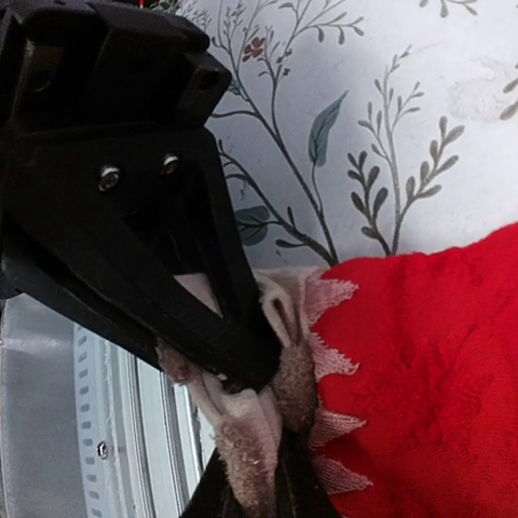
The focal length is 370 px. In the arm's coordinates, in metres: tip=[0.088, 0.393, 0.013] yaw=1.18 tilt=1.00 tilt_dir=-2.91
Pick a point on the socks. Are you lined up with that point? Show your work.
Socks: at (469, 378)
Where the gripper would land if lowered vertically: (283, 438)
Offset right in the image ≈ 0.056 m
Offset up in the image ≈ 0.016 m
Image right, in the arm's axes = (cos(yaw), sin(yaw)) = (cos(1.18), sin(1.18)) = (0.381, 0.925)
Image up, in the arm's axes = (-sin(yaw), cos(yaw)) = (-0.925, 0.381)
Move = offset right × image right + offset up × image up = 0.056 × (0.381, 0.925) + 0.016 × (-0.925, 0.381) = (0.007, 0.058) m
Goal = tip + move = (0.088, 0.393) + (0.007, 0.058) = (0.095, 0.451) m
Distance to move = √(0.007² + 0.058²) = 0.058 m
Lined up (within 0.02 m)? 0.058 ≥ 0.02, so no
